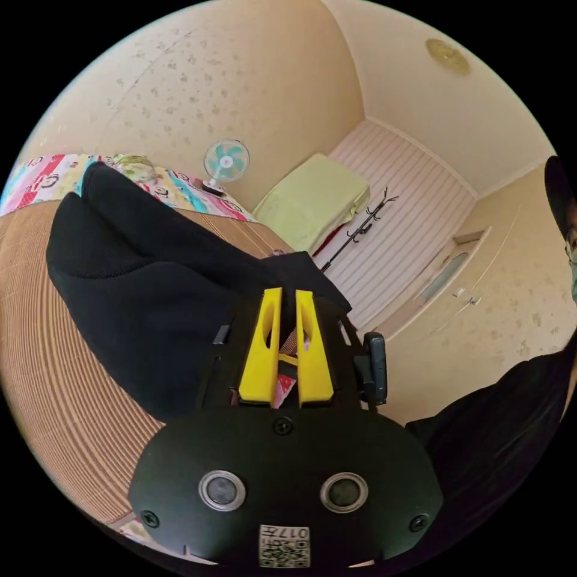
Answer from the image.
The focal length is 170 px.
The spot at pixel (x=208, y=167) and the green mattress @ (x=312, y=198) sit about 1.2 m from each other.
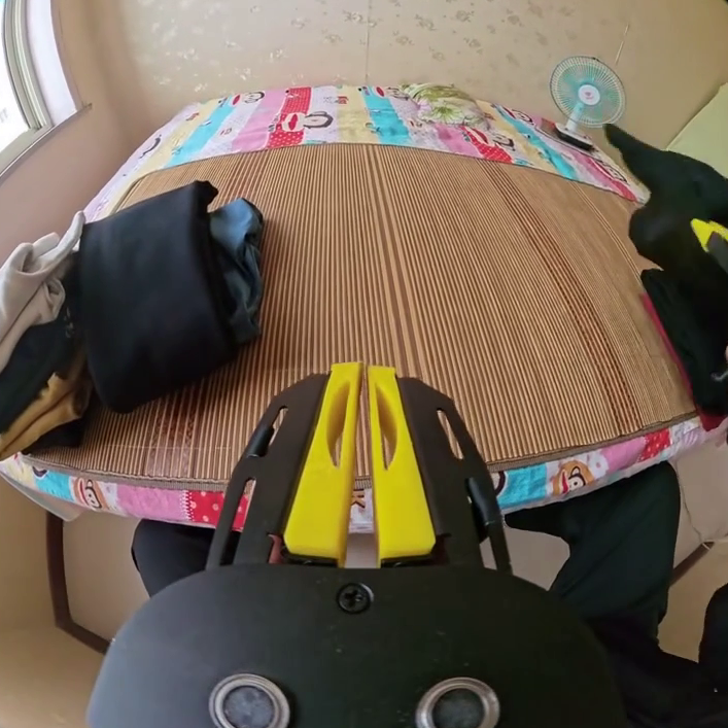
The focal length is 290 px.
The spot at pixel (x=560, y=288) and the bamboo mat @ (x=447, y=280) sit about 0.2 m from each other.
